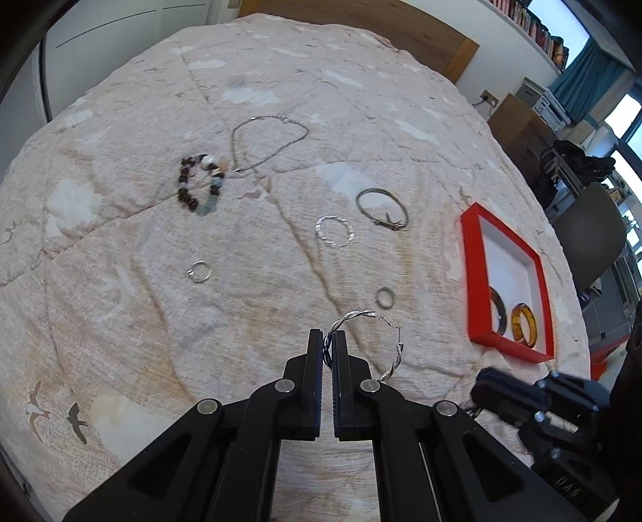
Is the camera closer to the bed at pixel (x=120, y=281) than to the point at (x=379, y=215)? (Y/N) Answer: Y
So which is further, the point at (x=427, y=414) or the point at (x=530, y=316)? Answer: the point at (x=530, y=316)
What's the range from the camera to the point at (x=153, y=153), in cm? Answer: approximately 21 cm
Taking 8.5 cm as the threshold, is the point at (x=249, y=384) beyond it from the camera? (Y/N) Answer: Y
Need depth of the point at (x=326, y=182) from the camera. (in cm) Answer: approximately 28 cm
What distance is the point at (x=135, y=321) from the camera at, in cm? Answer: approximately 15 cm
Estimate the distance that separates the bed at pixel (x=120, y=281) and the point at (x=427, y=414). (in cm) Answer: approximately 23 cm
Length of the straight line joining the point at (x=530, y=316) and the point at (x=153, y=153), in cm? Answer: approximately 59 cm
